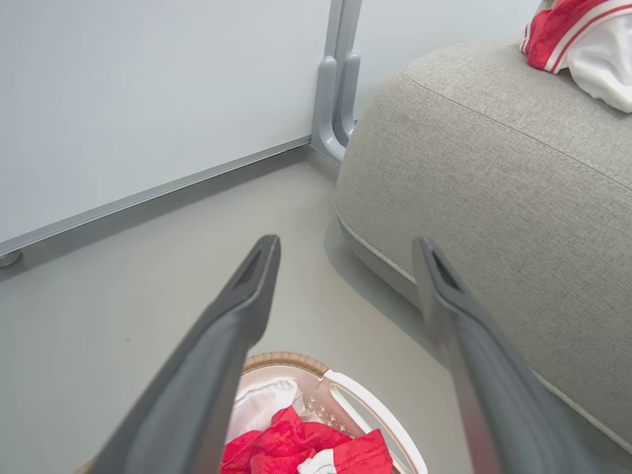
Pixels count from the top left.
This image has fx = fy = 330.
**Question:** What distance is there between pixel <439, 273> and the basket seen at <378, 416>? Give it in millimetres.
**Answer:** Approx. 220 millimetres

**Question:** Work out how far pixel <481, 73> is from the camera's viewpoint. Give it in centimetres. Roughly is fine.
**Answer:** Approx. 33 centimetres

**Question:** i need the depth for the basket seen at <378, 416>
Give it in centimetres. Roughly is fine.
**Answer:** Approx. 26 centimetres

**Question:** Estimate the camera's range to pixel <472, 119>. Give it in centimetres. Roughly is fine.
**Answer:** Approx. 31 centimetres

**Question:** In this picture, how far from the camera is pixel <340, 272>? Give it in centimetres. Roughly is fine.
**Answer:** Approx. 56 centimetres

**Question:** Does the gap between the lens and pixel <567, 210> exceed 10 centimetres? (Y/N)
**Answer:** Y

